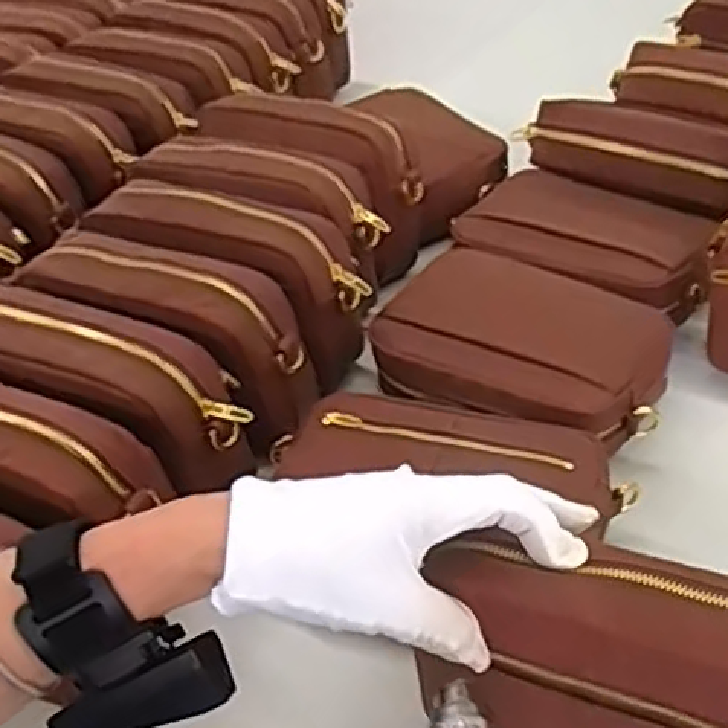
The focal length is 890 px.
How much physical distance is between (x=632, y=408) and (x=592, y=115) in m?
0.297

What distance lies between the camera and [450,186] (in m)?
0.765

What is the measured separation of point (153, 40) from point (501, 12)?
0.560 m

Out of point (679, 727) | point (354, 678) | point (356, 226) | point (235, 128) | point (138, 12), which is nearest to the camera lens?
point (679, 727)

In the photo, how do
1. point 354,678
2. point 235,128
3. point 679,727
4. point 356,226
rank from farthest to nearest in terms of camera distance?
1. point 235,128
2. point 356,226
3. point 354,678
4. point 679,727

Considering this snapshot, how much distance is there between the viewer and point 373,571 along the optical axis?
35.0 centimetres

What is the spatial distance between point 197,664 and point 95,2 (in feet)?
2.644

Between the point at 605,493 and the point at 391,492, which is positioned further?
the point at 605,493

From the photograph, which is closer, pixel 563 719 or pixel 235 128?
pixel 563 719

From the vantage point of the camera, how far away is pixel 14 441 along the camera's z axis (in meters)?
0.492

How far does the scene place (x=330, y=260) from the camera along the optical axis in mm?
623

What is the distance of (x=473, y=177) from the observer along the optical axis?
76.7cm

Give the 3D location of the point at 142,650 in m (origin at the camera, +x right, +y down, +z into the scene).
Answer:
(-0.091, 0.119, 0.370)

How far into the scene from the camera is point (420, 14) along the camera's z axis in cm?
135.6

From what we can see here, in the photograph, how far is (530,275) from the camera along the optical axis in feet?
2.102

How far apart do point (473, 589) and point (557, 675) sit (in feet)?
0.166

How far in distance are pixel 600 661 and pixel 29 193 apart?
23.57 inches

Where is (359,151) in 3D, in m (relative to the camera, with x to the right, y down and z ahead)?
(0.000, -0.158, 0.715)

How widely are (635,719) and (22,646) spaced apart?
243 millimetres

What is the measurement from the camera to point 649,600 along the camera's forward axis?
1.095 ft

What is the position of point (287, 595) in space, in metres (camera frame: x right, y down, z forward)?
(-0.030, 0.091, 0.344)

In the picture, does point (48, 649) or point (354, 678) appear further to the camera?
point (354, 678)

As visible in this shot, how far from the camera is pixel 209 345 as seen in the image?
22.17 inches
